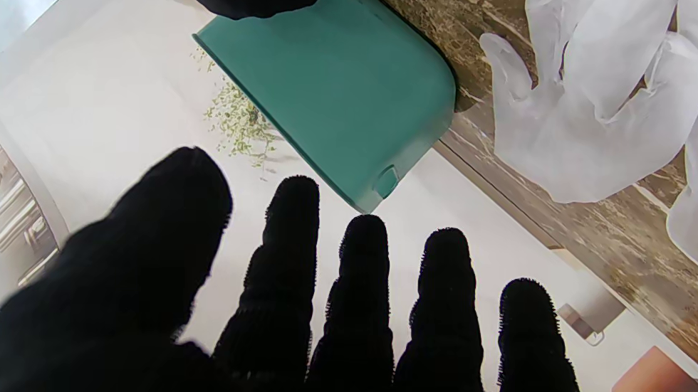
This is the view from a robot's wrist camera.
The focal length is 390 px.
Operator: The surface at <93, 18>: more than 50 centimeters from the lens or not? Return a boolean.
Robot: True
